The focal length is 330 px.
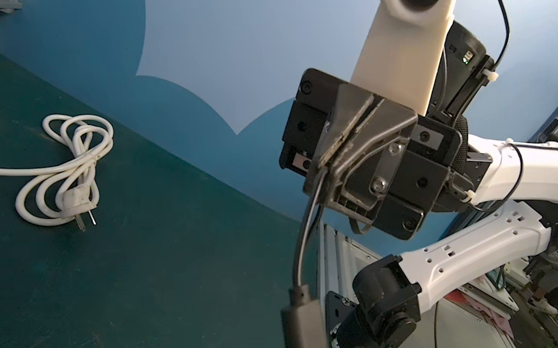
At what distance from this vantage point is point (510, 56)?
52.9 cm

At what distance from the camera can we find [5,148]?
451 millimetres

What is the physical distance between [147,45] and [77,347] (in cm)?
46.0

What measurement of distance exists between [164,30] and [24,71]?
9.02 inches

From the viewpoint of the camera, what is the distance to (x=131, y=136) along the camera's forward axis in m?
0.604

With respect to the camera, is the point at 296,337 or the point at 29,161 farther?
the point at 29,161

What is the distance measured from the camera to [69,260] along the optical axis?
1.242 feet

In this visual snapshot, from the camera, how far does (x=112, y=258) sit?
40.4 centimetres

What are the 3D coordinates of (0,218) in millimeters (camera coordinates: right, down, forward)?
(-280, 41, 377)

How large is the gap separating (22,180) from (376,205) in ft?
1.385

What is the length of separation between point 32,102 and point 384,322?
0.588 m

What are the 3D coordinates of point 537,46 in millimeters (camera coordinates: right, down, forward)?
(456, -211, 519)

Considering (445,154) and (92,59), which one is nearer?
(445,154)

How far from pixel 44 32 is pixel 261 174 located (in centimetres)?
43.4

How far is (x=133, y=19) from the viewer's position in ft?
1.950

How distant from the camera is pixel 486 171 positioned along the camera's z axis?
284mm

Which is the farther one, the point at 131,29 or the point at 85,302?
the point at 131,29

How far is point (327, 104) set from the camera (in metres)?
0.205

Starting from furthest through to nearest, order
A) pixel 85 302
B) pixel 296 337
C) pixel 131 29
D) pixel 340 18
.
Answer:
pixel 131 29, pixel 340 18, pixel 85 302, pixel 296 337

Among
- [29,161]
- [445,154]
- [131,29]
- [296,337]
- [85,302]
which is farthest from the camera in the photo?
[131,29]

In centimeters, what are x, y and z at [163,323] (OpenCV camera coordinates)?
(-12.0, 15.0, 37.4)

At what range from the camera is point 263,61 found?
1.957 ft

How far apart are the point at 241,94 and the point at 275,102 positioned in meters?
0.064
